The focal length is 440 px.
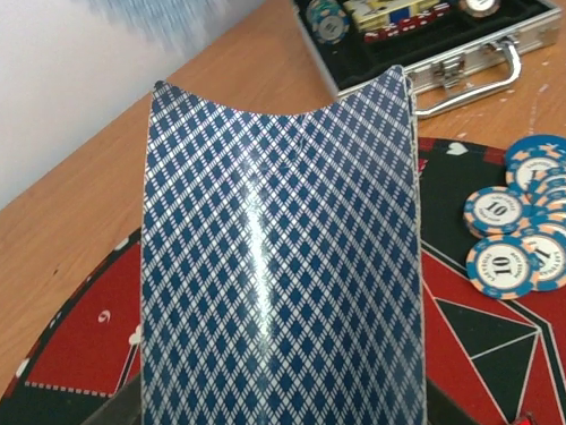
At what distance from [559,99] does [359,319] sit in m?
0.373

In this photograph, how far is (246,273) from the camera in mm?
74

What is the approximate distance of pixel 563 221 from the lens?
0.271 metres

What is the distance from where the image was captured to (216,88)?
54.7 centimetres

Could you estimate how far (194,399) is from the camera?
0.220 feet

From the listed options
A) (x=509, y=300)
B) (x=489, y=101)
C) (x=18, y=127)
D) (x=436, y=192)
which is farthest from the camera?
(x=18, y=127)

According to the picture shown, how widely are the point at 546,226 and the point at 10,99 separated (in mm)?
550

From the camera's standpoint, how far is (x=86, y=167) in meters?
0.525

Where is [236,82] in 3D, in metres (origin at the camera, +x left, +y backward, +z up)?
(0.058, -0.542, 0.160)

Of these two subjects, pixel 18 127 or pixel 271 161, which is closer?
pixel 271 161

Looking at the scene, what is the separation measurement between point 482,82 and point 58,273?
1.414 ft

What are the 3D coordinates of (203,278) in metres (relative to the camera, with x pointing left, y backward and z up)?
(0.013, -0.072, -0.011)

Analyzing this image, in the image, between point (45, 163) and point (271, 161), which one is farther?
point (45, 163)

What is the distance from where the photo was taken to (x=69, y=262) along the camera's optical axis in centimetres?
41.9

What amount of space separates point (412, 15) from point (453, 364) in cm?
37.9

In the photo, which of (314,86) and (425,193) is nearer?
(425,193)

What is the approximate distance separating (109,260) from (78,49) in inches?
11.57

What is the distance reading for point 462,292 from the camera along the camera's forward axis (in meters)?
0.276

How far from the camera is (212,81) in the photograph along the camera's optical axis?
56.4cm

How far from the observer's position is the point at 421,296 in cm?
6.6

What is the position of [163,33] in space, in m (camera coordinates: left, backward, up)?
(0.165, -0.603, 0.247)

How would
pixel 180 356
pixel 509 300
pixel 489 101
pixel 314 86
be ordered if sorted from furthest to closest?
pixel 314 86
pixel 489 101
pixel 509 300
pixel 180 356

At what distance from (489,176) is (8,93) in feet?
1.681
